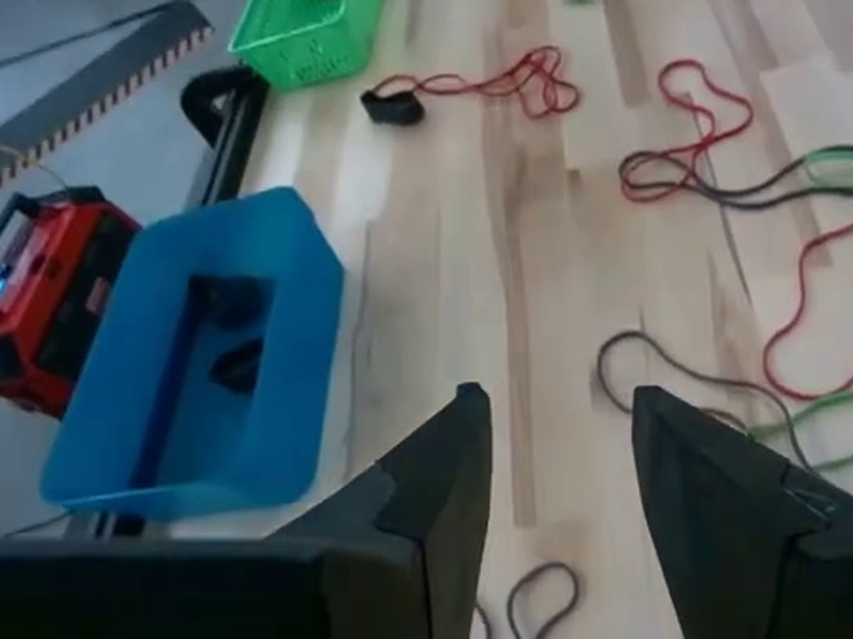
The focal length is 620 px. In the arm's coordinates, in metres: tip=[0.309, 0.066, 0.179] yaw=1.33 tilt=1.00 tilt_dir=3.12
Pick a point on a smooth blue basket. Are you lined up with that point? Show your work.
Smooth blue basket: pixel (176, 449)
Spot straight below the gripper: (677, 594)
Offset right in the image ~ -0.286 m
Offset up in the image ~ 0.097 m
Image right, in the arm's axes = (cos(yaw), sin(yaw)) = (cos(1.33), sin(1.33)) = (0.238, 0.971)
Image up, in the arm's axes = (-sin(yaw), cos(yaw)) = (-0.971, 0.238)
Move = offset right * image right + offset up * image up = -0.286 * (0.238, 0.971) + 0.097 * (-0.971, 0.238) = (-0.162, -0.255) m
Goal = tip + move = (0.309, 0.066) + (-0.162, -0.255) = (0.147, -0.189) m
Length of the move = sqrt((-0.162)**2 + (-0.255)**2) = 0.302 m
Lined up (within 0.02 m)? 0.302 >= 0.02, so no
